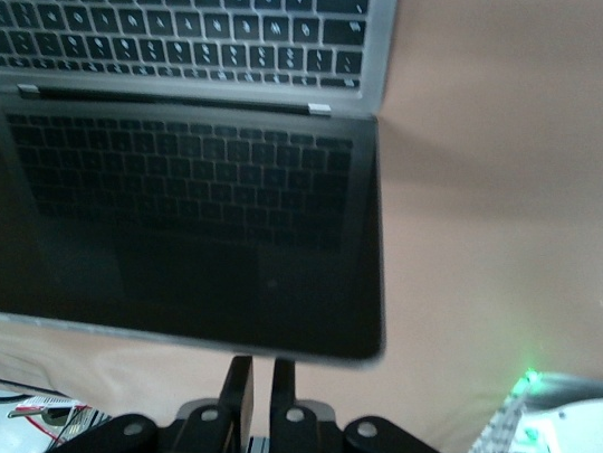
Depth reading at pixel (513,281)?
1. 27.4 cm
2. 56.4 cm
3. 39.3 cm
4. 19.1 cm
3. 39.3 cm
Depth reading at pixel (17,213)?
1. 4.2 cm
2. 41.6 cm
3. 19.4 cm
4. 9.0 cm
3. 19.4 cm
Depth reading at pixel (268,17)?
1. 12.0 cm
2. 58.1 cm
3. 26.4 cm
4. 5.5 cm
3. 26.4 cm
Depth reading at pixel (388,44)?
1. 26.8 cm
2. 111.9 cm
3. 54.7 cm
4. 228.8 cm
1. 26.8 cm
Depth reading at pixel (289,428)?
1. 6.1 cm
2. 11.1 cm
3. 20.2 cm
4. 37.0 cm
2. 11.1 cm
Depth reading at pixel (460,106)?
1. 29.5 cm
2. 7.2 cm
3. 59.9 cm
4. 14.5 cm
1. 29.5 cm
